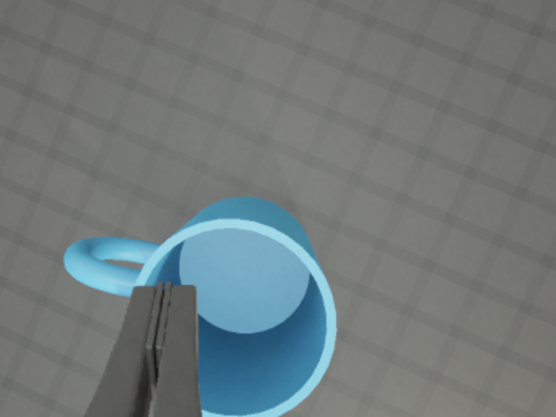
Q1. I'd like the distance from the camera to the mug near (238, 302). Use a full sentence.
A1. Looking through the camera, the mug near (238, 302) is about 24.6 cm away.

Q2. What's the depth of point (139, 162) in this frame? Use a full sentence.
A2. From the viewpoint of this photo, point (139, 162) is 24.2 cm away.

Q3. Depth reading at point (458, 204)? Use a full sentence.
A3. In camera coordinates, point (458, 204) has a depth of 24.6 cm.

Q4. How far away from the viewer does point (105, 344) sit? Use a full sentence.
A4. Point (105, 344) lies at roughly 25.2 cm from the camera.

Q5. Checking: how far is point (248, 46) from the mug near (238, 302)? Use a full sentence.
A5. The segment joining point (248, 46) and the mug near (238, 302) has a length of 12.3 cm.

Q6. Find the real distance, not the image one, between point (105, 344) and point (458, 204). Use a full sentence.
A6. The straight-line distance between point (105, 344) and point (458, 204) is 18.4 cm.

